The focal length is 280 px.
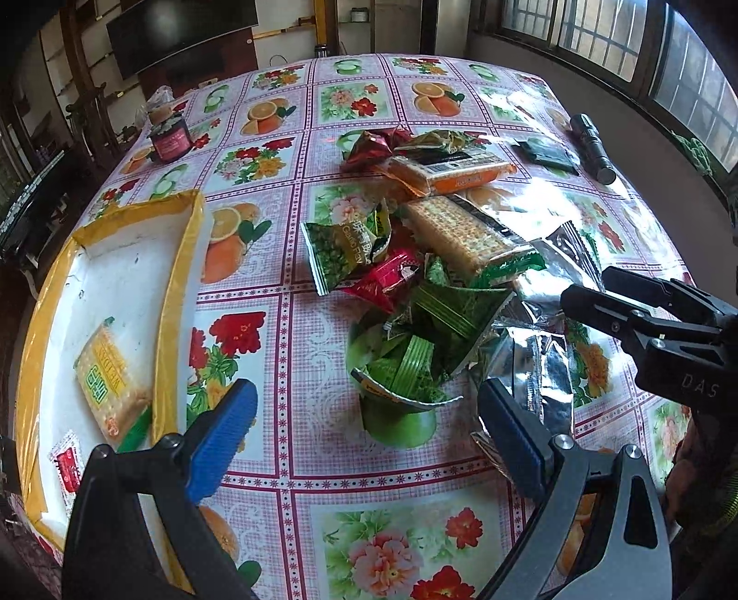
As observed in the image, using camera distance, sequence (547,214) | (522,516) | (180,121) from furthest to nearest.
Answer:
1. (180,121)
2. (547,214)
3. (522,516)

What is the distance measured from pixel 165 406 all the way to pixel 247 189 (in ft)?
0.683

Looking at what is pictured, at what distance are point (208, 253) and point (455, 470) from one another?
22.8 cm

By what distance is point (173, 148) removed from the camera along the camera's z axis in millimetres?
280

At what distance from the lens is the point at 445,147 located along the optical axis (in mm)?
214

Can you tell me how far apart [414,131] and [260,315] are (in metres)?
0.278

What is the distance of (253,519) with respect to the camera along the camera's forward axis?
10.9 cm

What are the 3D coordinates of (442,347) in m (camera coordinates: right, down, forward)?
(0.038, 0.022, 0.138)

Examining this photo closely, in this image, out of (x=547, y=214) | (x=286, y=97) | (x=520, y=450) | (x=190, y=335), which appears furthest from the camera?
(x=286, y=97)

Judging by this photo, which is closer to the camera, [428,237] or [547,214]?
[428,237]

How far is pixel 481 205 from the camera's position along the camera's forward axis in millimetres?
223

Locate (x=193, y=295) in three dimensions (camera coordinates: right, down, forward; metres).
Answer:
(-0.119, -0.006, 0.169)

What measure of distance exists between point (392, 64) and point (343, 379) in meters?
0.487

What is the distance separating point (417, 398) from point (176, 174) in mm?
369

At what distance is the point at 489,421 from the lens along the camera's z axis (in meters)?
0.094

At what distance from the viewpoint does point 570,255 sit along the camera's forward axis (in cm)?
16.0

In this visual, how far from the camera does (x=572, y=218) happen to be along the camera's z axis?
221 millimetres

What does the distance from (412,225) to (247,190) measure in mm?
165

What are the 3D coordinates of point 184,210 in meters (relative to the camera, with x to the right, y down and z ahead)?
(-0.157, -0.082, 0.199)

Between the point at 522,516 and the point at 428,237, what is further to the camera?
the point at 428,237

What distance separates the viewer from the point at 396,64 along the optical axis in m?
0.347

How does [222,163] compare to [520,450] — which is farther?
[222,163]

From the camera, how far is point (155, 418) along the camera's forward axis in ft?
0.331
